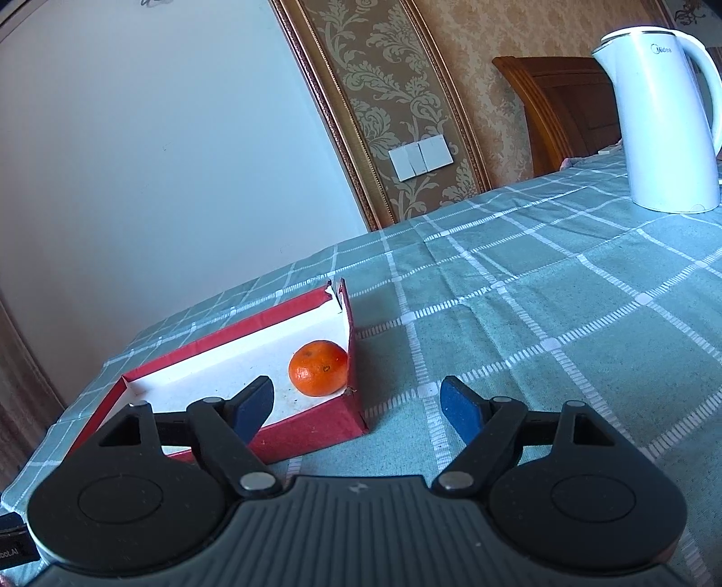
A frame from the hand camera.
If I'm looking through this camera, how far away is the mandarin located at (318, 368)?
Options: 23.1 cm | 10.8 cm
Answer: 23.1 cm
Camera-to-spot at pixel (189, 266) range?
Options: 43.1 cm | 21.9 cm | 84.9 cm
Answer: 84.9 cm
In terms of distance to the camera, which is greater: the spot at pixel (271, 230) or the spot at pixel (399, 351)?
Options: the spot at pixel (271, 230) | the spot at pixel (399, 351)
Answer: the spot at pixel (271, 230)
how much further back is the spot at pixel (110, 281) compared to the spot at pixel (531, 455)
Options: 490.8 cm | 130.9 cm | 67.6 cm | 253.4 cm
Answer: 67.6 cm
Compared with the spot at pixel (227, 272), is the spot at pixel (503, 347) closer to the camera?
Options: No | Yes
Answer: Yes
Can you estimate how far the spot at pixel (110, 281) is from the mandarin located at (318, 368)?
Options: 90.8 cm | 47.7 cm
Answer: 90.8 cm
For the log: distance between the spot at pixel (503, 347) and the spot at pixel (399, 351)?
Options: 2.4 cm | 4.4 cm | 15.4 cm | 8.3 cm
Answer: 8.3 cm
